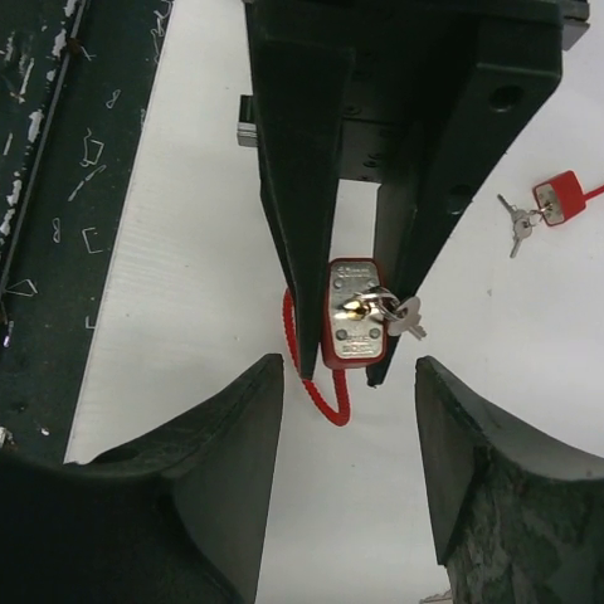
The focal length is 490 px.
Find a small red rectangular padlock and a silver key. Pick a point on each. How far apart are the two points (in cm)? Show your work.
Small red rectangular padlock: pixel (352, 339), depth ~ 15.2 cm
Silver key: pixel (405, 313), depth ~ 15.5 cm
Gap across the image ~ 1.8 cm
Depth gap = 15.5 - 15.2 = 0.3 cm
Total distance = sqrt(gap across the image**2 + depth gap**2) = sqrt(1.8**2 + 0.3**2) = 1.8 cm
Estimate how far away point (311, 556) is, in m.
0.264
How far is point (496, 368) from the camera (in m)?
0.338
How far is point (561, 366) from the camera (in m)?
0.366
